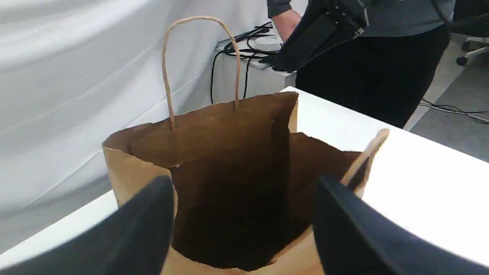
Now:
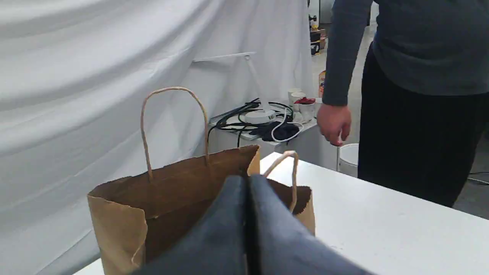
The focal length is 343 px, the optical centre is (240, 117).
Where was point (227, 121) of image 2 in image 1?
[235, 46]
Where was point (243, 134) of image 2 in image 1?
[252, 62]
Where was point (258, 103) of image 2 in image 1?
[269, 27]
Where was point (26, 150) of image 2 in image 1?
[23, 69]
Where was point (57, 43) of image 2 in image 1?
out of view
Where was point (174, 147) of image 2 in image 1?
[181, 69]
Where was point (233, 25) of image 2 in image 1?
out of view
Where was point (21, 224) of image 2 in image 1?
[25, 145]
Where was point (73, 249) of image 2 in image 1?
[80, 170]
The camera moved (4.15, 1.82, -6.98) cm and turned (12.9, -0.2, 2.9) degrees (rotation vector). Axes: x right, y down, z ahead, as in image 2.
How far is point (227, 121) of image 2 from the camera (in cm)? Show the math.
Same point in image 1: (235, 46)
Lens distortion: small
With the camera's turn undone = (235, 46) rotated by (-12.9, 0.2, -2.9) degrees = (235, 124)
Parallax in x = 235 - 227 = 8 px, too small to triangulate
Depth ≈ 168.9 cm
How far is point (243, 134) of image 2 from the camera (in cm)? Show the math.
Same point in image 1: (252, 62)
Lens distortion: small
With the camera's turn undone = (252, 62) rotated by (-12.9, 0.2, -2.9) degrees = (252, 139)
Parallax in x = 252 - 243 = 9 px, too small to triangulate
Depth ≈ 154.1 cm
